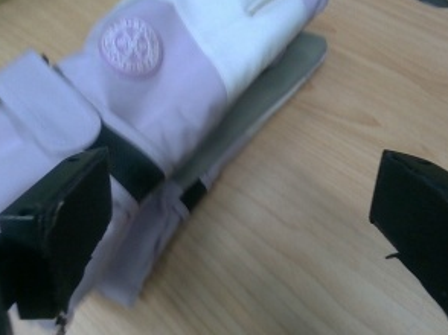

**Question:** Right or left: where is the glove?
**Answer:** left

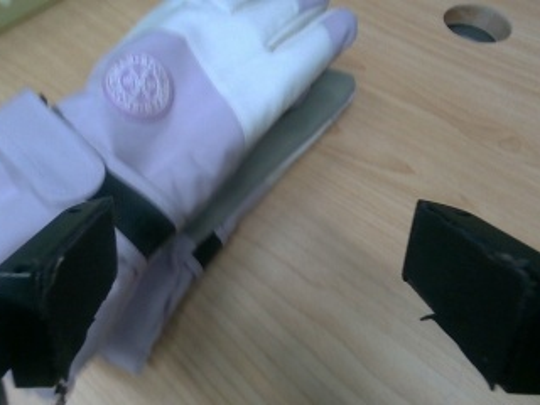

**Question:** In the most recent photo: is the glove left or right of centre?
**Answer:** left

